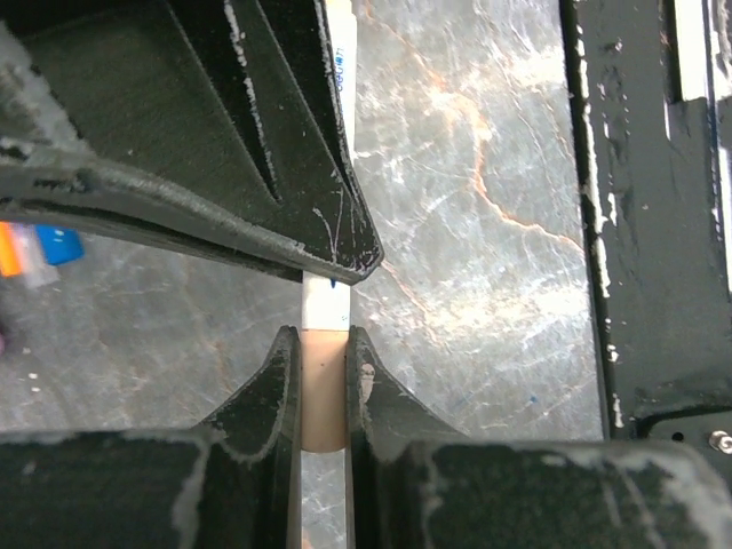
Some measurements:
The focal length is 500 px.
As for the point at [288, 220] and the point at [685, 285], the farther away is the point at [685, 285].
A string stretched from the point at [636, 143] to the point at [69, 501] would measure 279 millimetres.
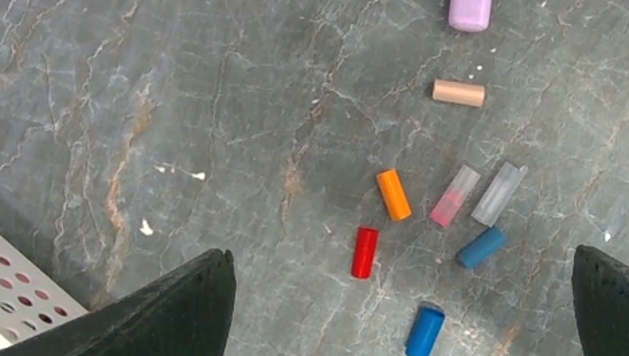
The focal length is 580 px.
A string stretched from the point at [445, 183] to the point at [27, 352] would measure 289 millimetres.
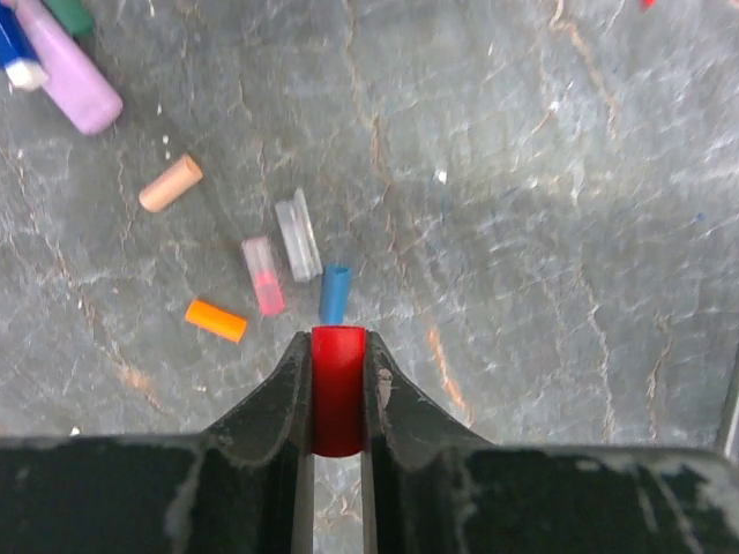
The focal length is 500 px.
A string stretched from the point at [454, 429] to the point at [609, 315] would measure 217 millimetres.
